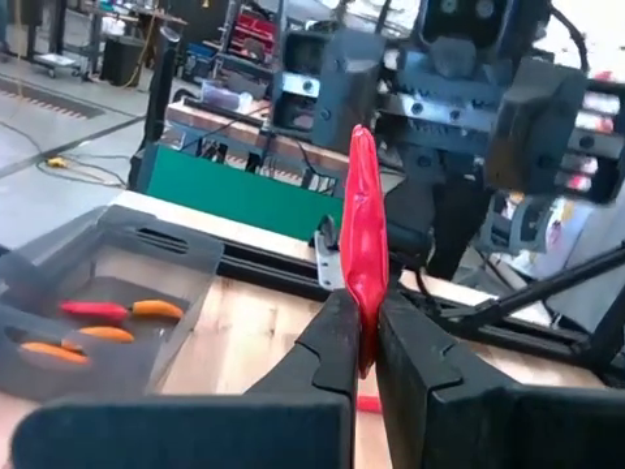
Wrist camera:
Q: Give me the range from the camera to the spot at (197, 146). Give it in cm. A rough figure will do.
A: 150
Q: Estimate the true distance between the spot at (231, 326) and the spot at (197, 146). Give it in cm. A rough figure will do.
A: 116
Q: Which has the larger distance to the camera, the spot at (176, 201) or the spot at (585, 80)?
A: spot at (176, 201)
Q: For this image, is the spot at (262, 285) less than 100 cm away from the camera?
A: yep
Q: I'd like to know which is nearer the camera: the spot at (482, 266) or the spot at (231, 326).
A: spot at (231, 326)
